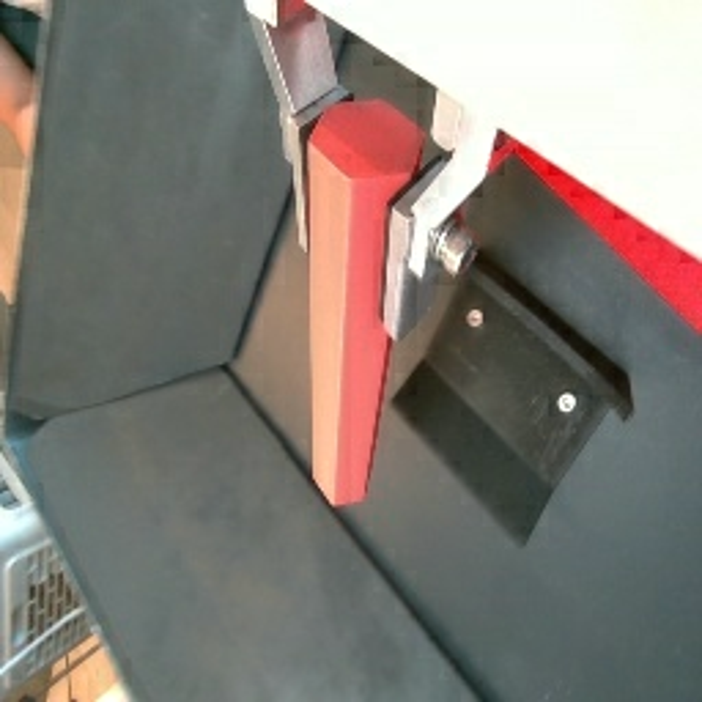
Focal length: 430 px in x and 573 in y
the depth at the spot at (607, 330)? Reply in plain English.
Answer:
Depth: 11.1 in.
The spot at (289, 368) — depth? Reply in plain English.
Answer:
About 16.8 in from the camera.
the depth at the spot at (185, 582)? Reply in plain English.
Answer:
15.5 in from the camera.
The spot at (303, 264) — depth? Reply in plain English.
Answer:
Depth: 15.9 in.
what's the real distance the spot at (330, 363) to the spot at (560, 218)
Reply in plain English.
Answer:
approx 8.4 in
